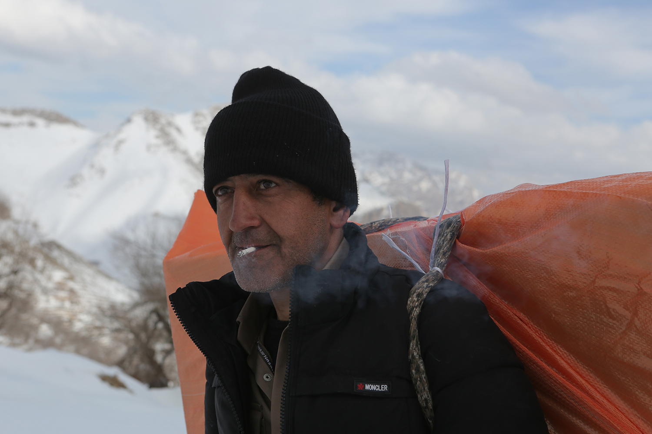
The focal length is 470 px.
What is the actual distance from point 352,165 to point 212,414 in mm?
1013

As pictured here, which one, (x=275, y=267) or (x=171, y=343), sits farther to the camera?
(x=171, y=343)

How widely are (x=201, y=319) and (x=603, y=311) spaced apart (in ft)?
3.79

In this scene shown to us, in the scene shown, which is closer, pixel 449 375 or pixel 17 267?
pixel 449 375

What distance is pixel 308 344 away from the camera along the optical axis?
125 centimetres

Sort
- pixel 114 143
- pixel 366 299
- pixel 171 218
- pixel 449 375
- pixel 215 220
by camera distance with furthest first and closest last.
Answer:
pixel 114 143, pixel 171 218, pixel 215 220, pixel 366 299, pixel 449 375

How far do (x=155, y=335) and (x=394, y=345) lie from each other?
1692cm

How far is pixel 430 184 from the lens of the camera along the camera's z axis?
8.96 feet

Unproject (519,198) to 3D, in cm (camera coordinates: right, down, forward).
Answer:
(48, -5, 118)

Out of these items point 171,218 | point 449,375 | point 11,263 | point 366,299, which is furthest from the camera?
point 171,218

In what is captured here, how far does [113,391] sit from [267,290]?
20.4 feet

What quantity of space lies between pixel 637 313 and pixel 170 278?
6.49ft

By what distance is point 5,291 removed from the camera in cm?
1839

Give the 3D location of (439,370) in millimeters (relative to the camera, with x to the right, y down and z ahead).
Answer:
(263, 356, 1096)

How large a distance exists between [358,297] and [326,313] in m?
0.10

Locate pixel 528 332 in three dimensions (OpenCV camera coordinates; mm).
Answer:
(496, 282, 1156)

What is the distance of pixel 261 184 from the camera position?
56.4 inches

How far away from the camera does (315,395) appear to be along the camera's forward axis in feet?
3.91

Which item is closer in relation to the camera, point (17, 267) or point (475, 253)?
point (475, 253)

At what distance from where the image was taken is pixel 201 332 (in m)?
1.53

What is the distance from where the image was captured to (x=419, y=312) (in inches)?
46.8

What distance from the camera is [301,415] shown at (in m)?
1.18

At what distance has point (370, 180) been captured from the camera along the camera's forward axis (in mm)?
5926
